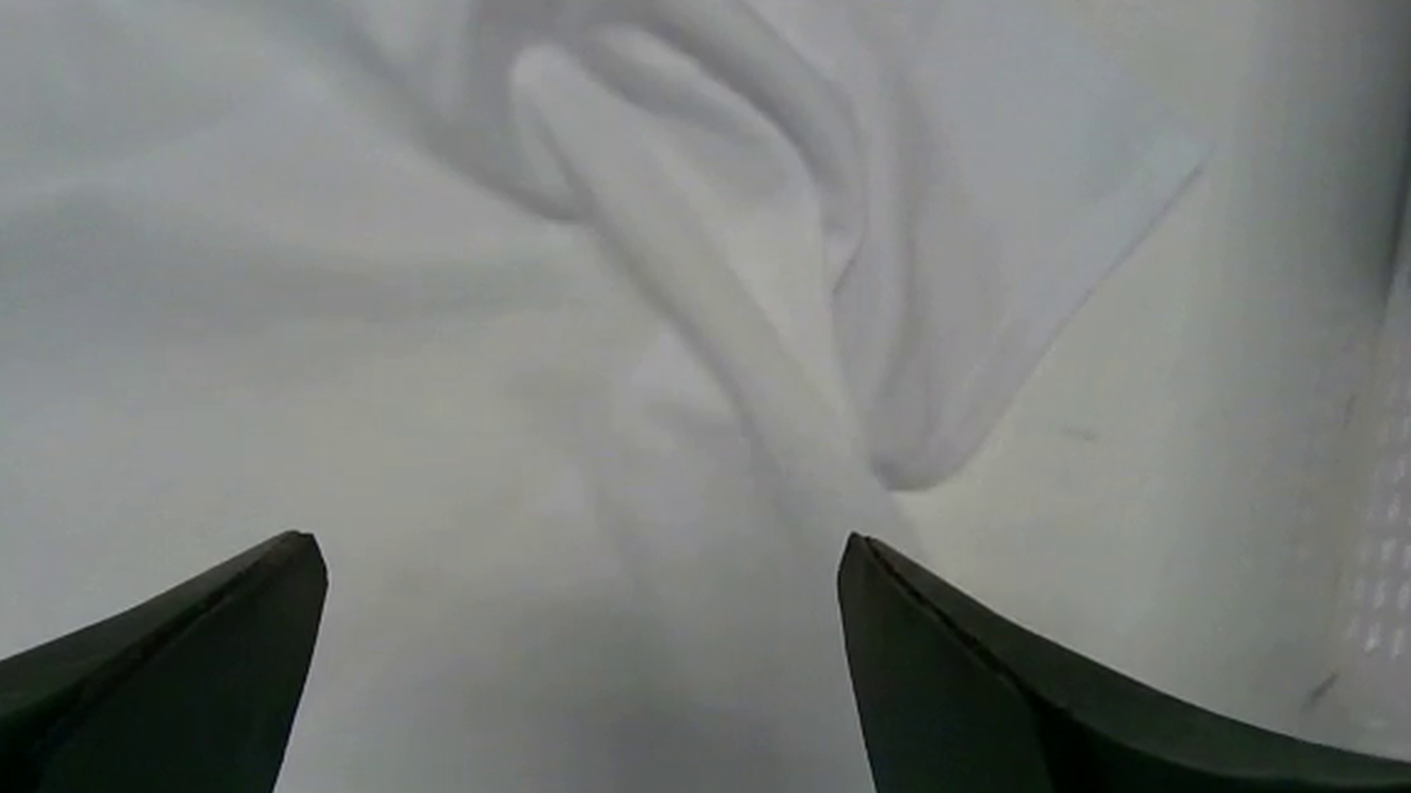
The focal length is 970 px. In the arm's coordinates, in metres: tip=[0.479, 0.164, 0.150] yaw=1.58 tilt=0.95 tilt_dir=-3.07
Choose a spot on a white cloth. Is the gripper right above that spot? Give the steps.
White cloth: pixel (534, 226)
Going straight down, the gripper lands at: (640, 536)
Error right in the image ≈ -0.032 m
Error up in the image ≈ 0.091 m
Image right, in the arm's axes = (cos(yaw), sin(yaw)) = (cos(1.58), sin(1.58)) = (-0.009, 1.000)
Image up, in the arm's axes = (-sin(yaw), cos(yaw)) = (-1.000, -0.009)
Move = error right × image right + error up × image up = -0.032 × (-0.009, 1.000) + 0.091 × (-1.000, -0.009) = (-0.091, -0.033) m
New position = tip + move = (0.479, 0.164) + (-0.091, -0.033) = (0.388, 0.131) m
Distance to move = √((-0.091)² + (-0.033)²) = 0.097 m
Lined up (within 0.02 m)? 0.097 ≥ 0.02, so no
